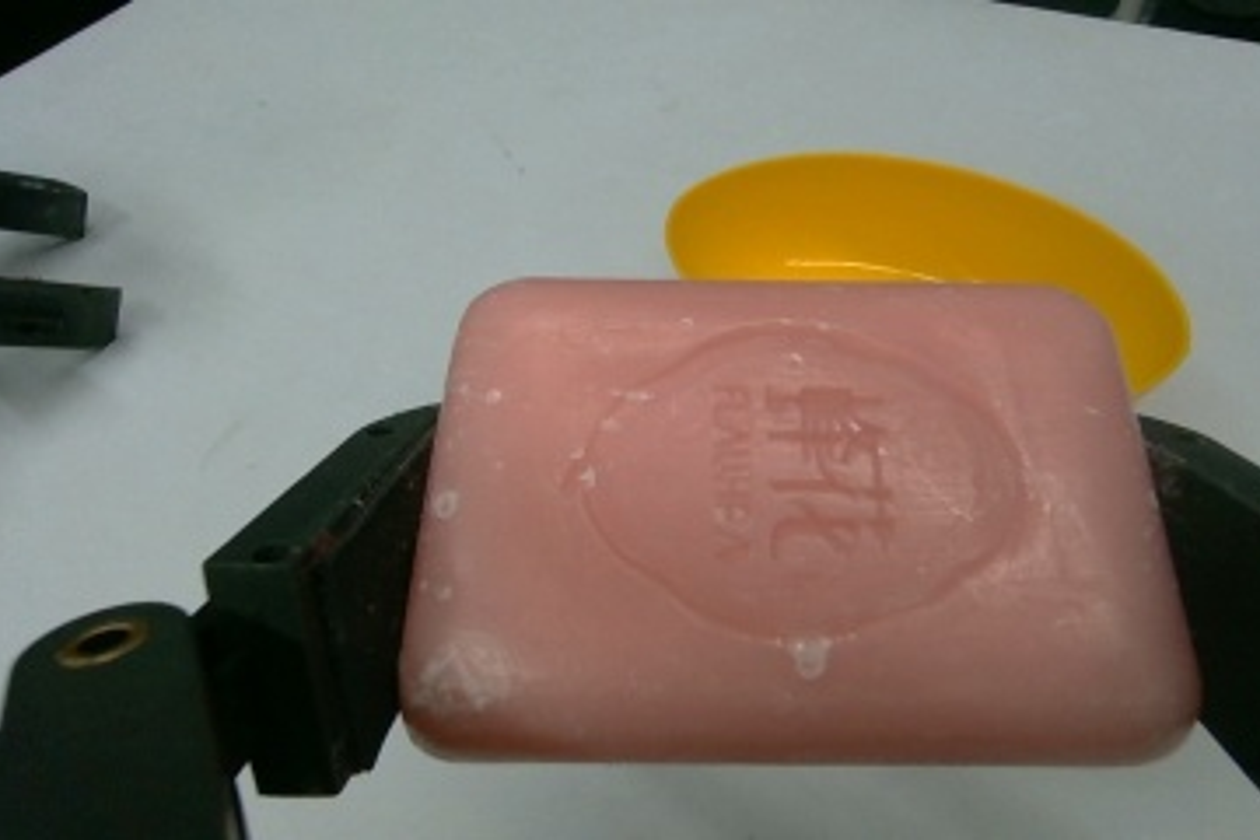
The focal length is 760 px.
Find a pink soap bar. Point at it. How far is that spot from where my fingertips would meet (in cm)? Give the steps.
Where the fingertips would meet: at (765, 464), depth ≈ 11.2 cm
Pink soap bar: at (792, 540), depth ≈ 7.2 cm
Forward = object depth - fingertip depth = 7.2 - 11.2 = -4.0 cm
Right of the fingertips ≈ -0.1 cm
Down from the fingertips ≈ 0.5 cm
Distance = √(forward² + right² + down²) = √((-4.0)² + (-0.1)² + 0.5²) = 4.0 cm
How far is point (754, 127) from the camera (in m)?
0.315
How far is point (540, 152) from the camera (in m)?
0.322
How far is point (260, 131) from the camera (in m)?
0.359
